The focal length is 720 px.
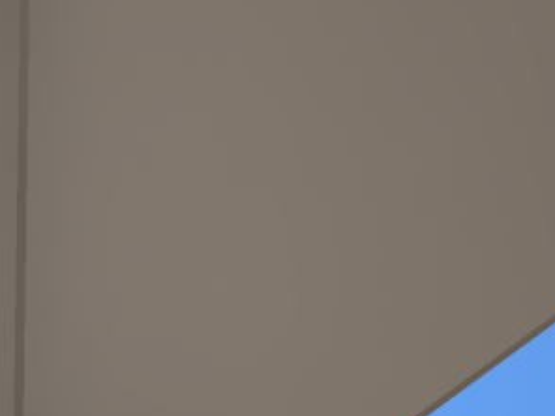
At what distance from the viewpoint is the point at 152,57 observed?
134 millimetres

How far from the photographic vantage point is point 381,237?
138 millimetres

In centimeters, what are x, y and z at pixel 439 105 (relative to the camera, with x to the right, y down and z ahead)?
(3.1, -2.0, 14.5)

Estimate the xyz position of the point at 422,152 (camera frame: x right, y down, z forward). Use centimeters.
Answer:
(2.8, -1.1, 14.2)

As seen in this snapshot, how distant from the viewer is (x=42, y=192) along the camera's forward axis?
12.6cm

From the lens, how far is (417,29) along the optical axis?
0.146 meters

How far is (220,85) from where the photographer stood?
0.136 meters

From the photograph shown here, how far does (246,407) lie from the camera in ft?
0.420

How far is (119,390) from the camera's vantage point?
0.124m

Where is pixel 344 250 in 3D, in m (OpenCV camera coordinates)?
(0.012, 0.008, 0.136)

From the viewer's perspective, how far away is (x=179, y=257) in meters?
0.129

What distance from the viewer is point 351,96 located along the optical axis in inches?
5.55
